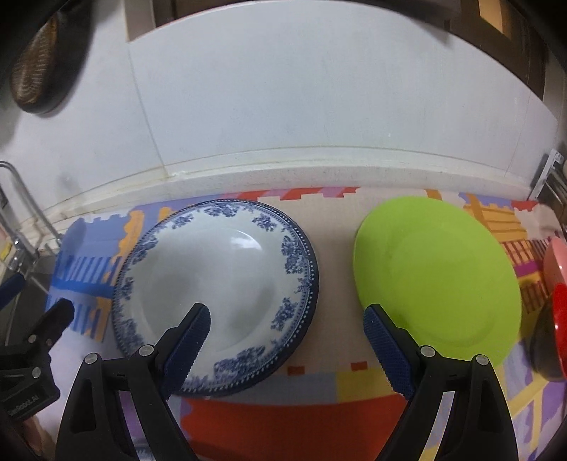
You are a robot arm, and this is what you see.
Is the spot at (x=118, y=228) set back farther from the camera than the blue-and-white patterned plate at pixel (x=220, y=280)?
Yep
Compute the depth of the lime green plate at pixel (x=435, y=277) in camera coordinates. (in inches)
The lime green plate at pixel (x=435, y=277) sits about 7.3 inches away.
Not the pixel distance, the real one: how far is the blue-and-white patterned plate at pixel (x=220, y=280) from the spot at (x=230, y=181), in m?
About 0.130 metres apart.
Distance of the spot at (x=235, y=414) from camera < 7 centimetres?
Nope
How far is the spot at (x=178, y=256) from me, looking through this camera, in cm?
22.5 centimetres.
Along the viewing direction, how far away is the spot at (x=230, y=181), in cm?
26.5 centimetres, roughly.
